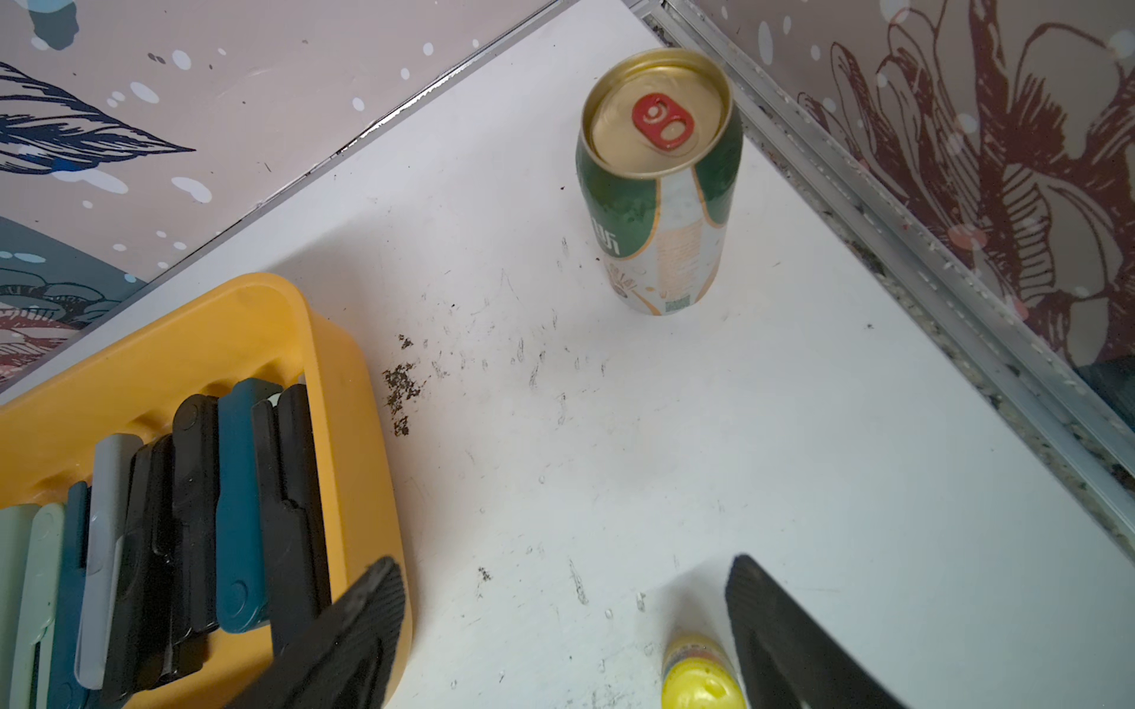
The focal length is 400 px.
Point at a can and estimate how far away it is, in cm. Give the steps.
Pixel: (660, 134)
Opposite edges: (577, 167), (732, 191)
Apparent span = sqrt((732 - 577)^2 + (191 - 167)^2) = 157 px
True span ≈ 6.0 cm
Depth = focal length * true span / apparent span = 400 * 6.0 / 157 = 15.3 cm
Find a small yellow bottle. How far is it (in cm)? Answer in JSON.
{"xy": [699, 685], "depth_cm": 16.1}
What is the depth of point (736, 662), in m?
0.187
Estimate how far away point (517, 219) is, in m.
0.290
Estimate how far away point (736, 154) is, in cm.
14.6
